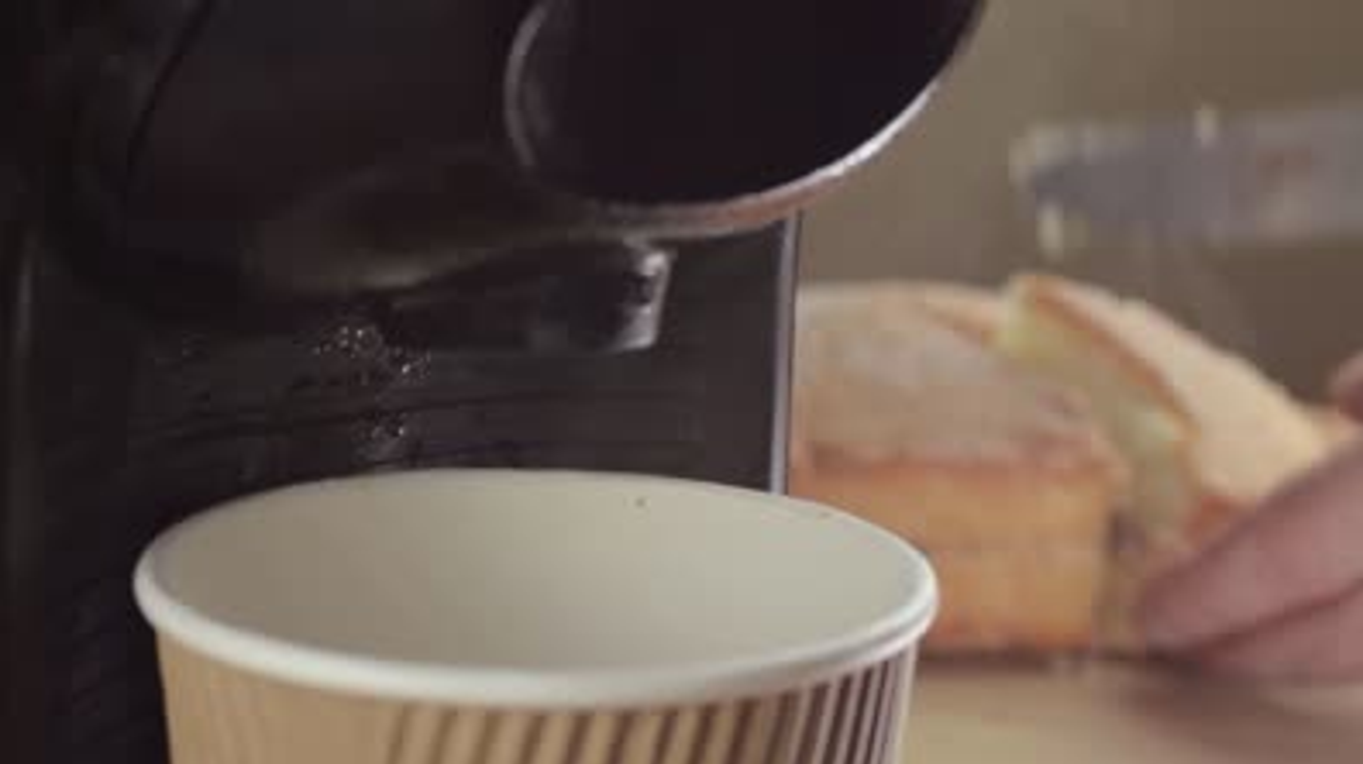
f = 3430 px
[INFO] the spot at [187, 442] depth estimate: 40.0 centimeters
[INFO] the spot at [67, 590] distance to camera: 39.0 centimeters
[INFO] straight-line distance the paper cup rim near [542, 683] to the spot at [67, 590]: 6.1 centimeters
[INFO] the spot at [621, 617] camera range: 41.5 centimeters
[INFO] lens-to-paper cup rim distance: 36.5 centimeters
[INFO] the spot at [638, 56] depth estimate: 38.8 centimeters
